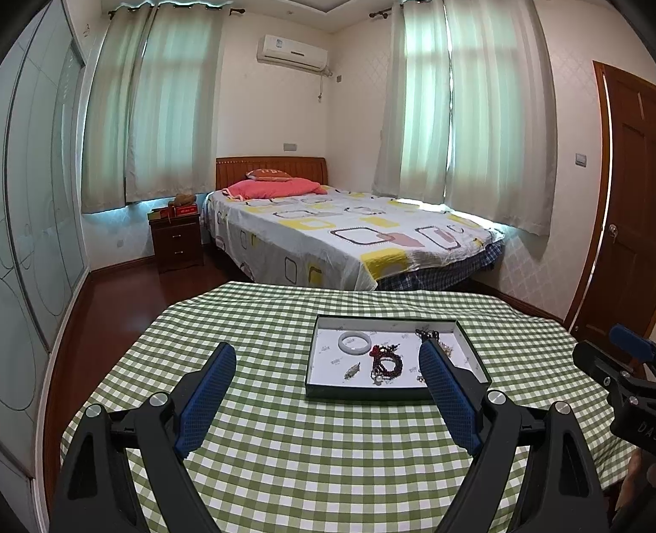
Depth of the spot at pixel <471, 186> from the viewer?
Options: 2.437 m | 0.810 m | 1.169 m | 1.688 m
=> 1.688 m
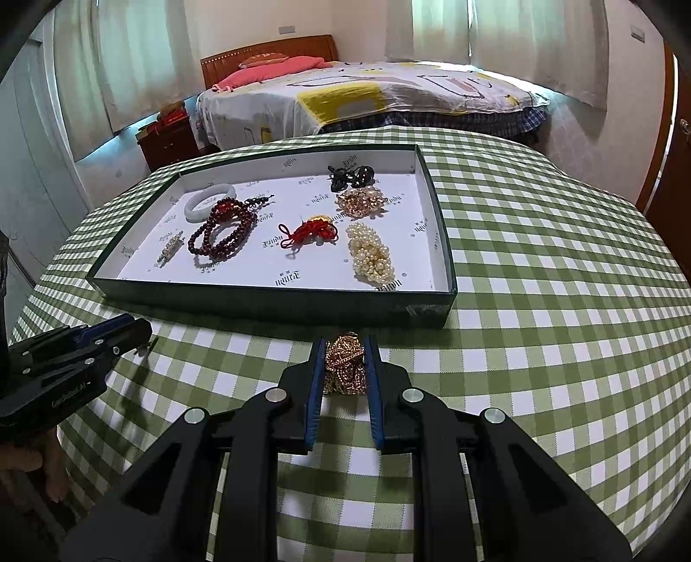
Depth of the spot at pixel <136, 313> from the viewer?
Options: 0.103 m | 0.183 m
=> 0.183 m
